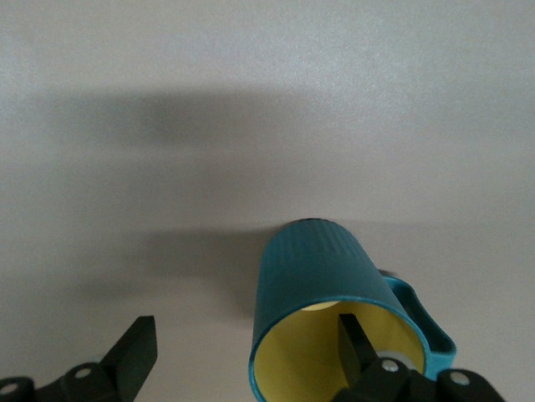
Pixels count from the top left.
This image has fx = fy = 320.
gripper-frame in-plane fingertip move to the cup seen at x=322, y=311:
4.8 centimeters to the right, 2.3 centimeters down.
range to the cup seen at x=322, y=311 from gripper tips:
7.9 centimeters.
